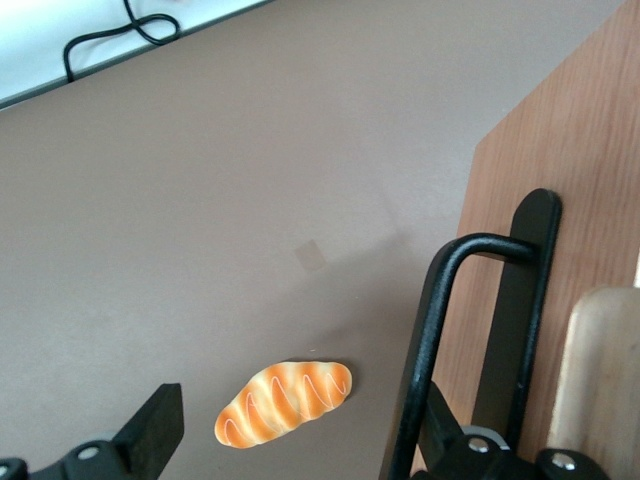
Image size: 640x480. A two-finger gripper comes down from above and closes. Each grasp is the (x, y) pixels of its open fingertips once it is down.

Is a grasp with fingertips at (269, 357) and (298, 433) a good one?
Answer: Yes

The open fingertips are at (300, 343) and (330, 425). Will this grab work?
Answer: Yes

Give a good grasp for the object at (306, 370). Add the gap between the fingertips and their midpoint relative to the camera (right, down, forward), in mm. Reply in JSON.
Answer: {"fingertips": [[263, 354], [301, 434]], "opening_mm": 82, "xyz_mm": [-39, 142, 369]}

